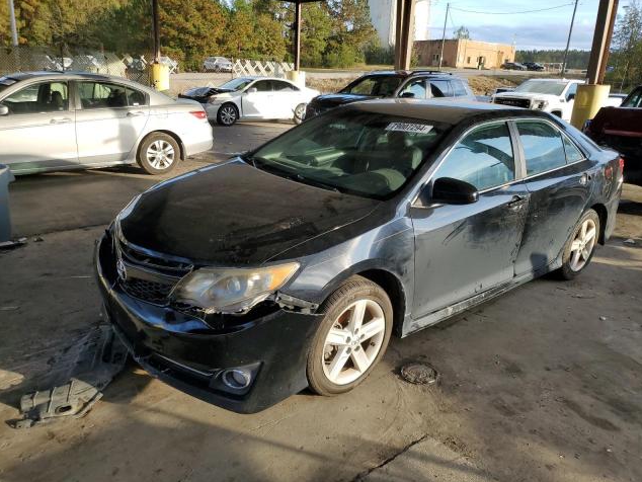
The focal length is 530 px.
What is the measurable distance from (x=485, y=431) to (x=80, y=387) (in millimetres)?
2193

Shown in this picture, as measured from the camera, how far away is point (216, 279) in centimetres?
250

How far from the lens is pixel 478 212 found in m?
3.44

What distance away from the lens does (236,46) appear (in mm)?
41762

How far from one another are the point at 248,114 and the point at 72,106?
8.55 metres

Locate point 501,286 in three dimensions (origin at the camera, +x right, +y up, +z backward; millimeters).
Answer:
(1326, -330, -3867)

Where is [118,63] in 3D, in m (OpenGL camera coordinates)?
(-10.82, 9.52, -28.27)

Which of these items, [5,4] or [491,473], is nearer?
[491,473]

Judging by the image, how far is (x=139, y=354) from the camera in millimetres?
2695

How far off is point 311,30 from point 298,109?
41801 mm

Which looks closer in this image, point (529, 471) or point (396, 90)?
point (529, 471)

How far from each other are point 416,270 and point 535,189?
1.38 meters

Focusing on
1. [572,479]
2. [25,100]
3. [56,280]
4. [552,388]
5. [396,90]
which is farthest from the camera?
[396,90]

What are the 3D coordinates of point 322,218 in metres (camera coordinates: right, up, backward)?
(0.01, 0.12, -2.87)

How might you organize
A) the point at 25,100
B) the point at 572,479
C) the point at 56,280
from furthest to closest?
the point at 25,100 → the point at 56,280 → the point at 572,479

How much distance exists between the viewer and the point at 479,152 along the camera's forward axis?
11.8 feet

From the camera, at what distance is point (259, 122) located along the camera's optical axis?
1675 centimetres

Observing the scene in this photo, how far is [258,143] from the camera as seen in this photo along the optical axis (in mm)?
12081

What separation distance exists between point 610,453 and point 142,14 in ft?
131

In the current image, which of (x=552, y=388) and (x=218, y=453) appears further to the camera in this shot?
(x=552, y=388)

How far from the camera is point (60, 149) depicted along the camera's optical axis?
7.14 meters

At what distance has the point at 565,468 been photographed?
257cm

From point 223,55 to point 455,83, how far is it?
3271cm
